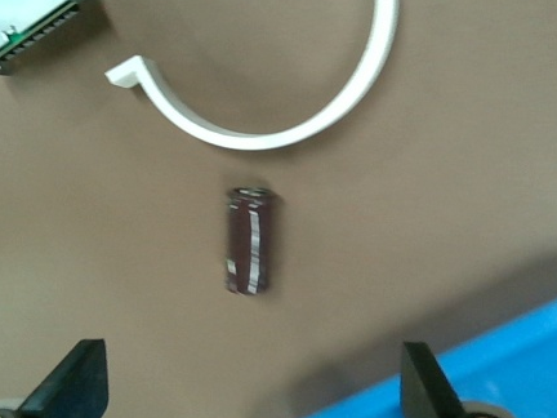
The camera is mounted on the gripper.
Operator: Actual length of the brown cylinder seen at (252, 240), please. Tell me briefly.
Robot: Around 65 mm long.
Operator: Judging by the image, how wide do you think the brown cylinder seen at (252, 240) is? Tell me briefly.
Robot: 28 mm
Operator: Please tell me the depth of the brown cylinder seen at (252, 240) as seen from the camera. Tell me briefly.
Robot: Looks like 301 mm.
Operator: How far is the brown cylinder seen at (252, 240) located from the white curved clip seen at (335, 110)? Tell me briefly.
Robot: Close to 93 mm.
